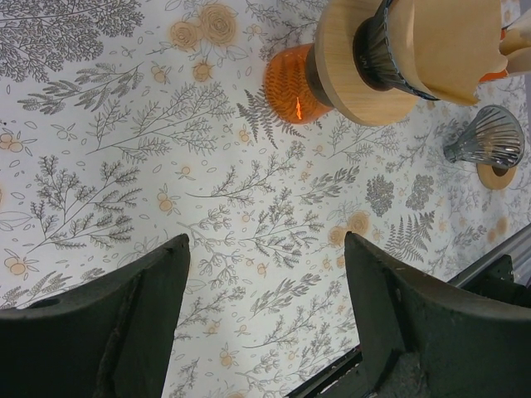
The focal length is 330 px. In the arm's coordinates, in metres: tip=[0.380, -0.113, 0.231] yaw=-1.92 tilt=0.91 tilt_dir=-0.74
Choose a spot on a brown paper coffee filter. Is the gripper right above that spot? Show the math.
Brown paper coffee filter: pixel (456, 32)
Where the gripper would land: (176, 209)
Offset right in the picture ≈ 0.165 m
Offset up in the picture ≈ 0.137 m
Picture right, in the arm's axes = (cos(yaw), sin(yaw)) = (cos(-1.92), sin(-1.92)) = (-0.342, -0.940)
Picture up, in the arm's axes = (-sin(yaw), cos(yaw)) = (0.940, -0.342)
Move = offset right × picture right + offset up × picture up = 0.165 × (-0.342, -0.940) + 0.137 × (0.940, -0.342) = (0.072, -0.202) m
New position = tip + move = (0.380, -0.113) + (0.072, -0.202) = (0.452, -0.315) m
Distance to move = √(0.072² + (-0.202)²) = 0.214 m
Lined up (within 0.02 m)? 0.214 ≥ 0.02, so no
